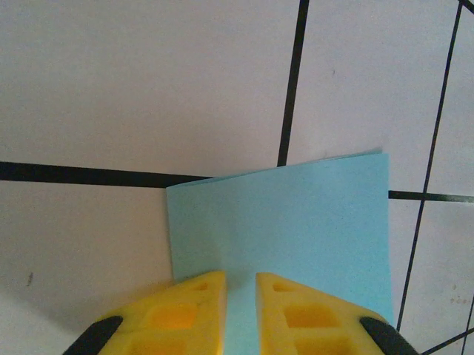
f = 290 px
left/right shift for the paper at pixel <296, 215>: Right by 2.1 centimeters
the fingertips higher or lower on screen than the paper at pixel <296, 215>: Lower
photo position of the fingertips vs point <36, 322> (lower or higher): Higher
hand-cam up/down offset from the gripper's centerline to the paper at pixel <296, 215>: Up by 1.3 centimeters
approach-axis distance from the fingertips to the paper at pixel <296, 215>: 2.1 centimeters
